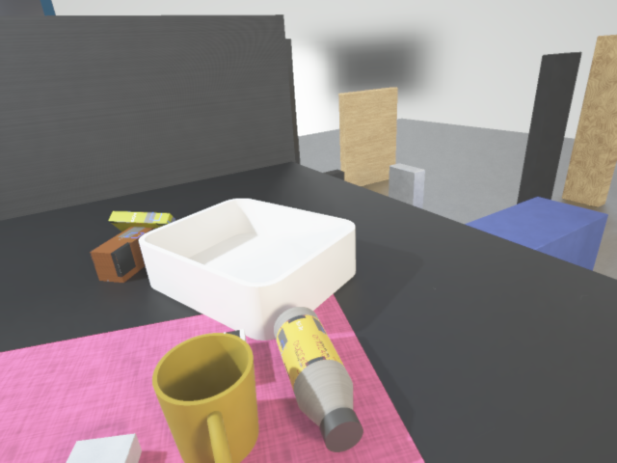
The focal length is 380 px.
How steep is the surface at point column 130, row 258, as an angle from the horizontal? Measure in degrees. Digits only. 90
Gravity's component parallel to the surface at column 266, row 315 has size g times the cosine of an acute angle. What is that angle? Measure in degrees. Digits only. 0
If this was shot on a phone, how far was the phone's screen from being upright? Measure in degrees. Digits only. 24
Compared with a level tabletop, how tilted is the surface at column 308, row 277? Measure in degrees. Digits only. 90
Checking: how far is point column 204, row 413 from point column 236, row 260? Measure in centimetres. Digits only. 33.4
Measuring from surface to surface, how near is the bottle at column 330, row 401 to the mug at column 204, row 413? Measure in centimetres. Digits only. 3.1
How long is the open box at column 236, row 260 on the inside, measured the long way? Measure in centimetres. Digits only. 23.6
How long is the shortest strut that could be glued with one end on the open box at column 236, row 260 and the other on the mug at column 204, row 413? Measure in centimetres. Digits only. 8.0
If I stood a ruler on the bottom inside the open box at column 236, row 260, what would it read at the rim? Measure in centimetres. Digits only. 6.3
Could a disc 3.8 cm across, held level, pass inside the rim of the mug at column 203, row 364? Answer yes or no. Yes
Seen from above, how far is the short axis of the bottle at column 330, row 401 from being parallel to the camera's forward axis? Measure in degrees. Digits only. 73
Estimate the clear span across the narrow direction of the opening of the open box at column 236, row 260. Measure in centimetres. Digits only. 18.7
